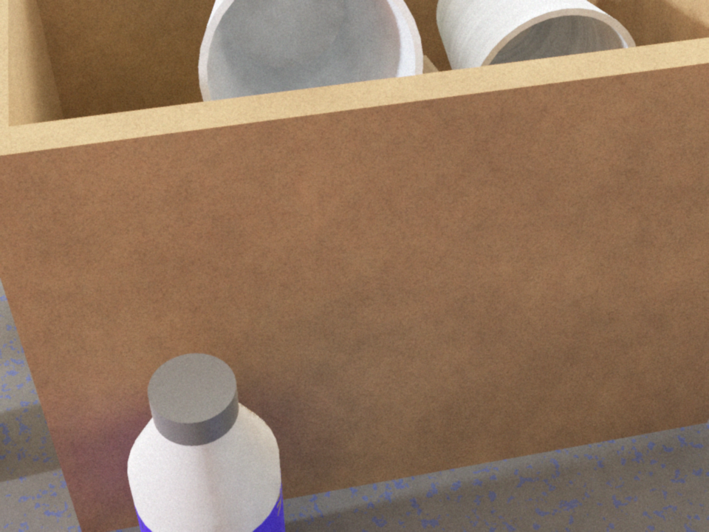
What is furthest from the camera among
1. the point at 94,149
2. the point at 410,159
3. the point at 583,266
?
the point at 583,266

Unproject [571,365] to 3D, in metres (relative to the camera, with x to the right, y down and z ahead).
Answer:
(0.094, 0.043, 0.493)

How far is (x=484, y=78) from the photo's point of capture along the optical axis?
37.8 cm

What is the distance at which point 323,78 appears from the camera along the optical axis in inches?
19.54

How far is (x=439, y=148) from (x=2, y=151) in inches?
5.63

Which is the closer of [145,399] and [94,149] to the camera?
[94,149]

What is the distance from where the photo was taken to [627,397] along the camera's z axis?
1.706ft

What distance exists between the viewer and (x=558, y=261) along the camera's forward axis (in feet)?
1.450

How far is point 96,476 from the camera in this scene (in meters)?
0.477

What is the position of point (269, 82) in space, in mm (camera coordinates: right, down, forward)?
(-37, -80, 496)

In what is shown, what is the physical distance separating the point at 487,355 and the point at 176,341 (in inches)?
5.20

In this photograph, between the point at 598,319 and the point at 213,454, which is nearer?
the point at 213,454

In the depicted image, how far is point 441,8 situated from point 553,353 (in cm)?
16.0

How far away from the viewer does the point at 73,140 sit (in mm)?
355

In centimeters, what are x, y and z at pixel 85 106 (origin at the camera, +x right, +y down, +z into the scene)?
(-13.5, -8.0, 56.8)

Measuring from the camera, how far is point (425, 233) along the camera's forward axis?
1.360 feet

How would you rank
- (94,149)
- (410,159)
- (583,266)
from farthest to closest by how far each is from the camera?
(583,266) > (410,159) > (94,149)

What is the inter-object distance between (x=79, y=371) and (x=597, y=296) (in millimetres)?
208

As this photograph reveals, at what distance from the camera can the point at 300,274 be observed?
1.364 ft

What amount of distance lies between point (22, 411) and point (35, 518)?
2.47 inches

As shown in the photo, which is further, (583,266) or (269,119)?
(583,266)

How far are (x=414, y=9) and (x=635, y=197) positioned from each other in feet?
0.631

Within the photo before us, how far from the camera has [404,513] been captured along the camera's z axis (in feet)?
1.688
